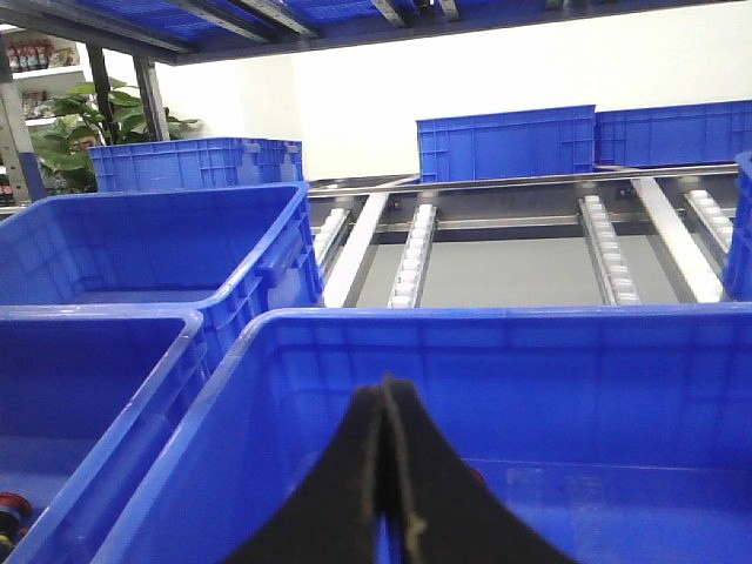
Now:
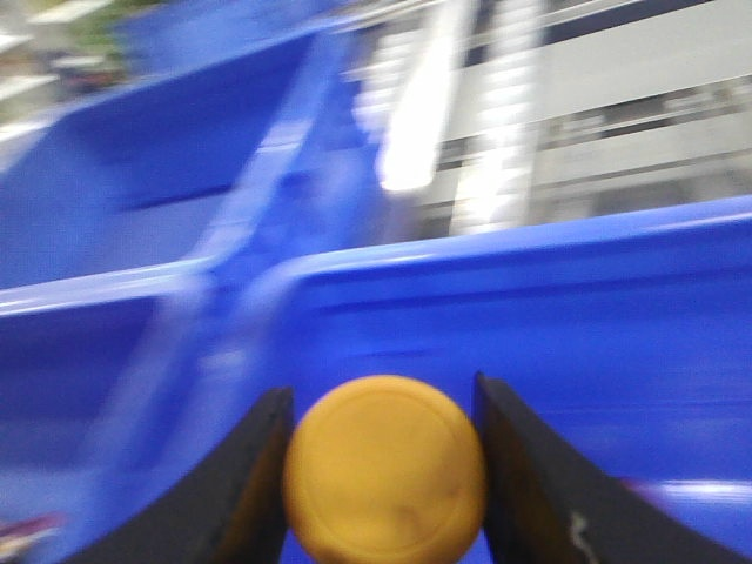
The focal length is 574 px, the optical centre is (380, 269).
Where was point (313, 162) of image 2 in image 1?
[285, 266]
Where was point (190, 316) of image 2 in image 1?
[196, 333]
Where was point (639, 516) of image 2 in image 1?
on the gripper
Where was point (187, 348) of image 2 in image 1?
[189, 353]
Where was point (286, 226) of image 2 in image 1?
[260, 301]
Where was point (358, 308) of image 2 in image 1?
[313, 347]
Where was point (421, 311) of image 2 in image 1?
[353, 355]
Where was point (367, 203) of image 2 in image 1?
hidden
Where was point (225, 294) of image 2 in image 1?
[216, 330]
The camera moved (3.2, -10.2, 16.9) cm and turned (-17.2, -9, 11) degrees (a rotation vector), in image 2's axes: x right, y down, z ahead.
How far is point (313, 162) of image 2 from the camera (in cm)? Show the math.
In image 1: (285, 266)
Lens distortion: small
Corrected for the turn = (285, 266) rotated by (17.2, 9, -11) degrees = (358, 100)
Disparity in y = 100 - 162 = -62 px
Pixels from centre = 100 - 269 = -169 px
Depth = (focal length * move down - pixels from centre * move ahead) / disparity = (574 * (-10.2) - (-169) * 16.9) / (-62) = (-5854.8 - (-2856.1)) / (-62) = -2998.7 / (-62) = 48.4 cm
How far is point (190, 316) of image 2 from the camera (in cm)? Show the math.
In image 1: (196, 333)
Lens distortion: small
Corrected for the turn = (196, 333) rotated by (17.2, 9, -11) degrees = (290, 185)
Disparity in y = 185 - 316 = -131 px
Pixels from centre = 185 - 269 = -84 px
Depth = (focal length * move down - pixels from centre * move ahead) / disparity = (574 * (-10.2) - (-84) * 16.9) / (-131) = (-5854.8 - (-1419.6)) / (-131) = -4435.2 / (-131) = 33.9 cm
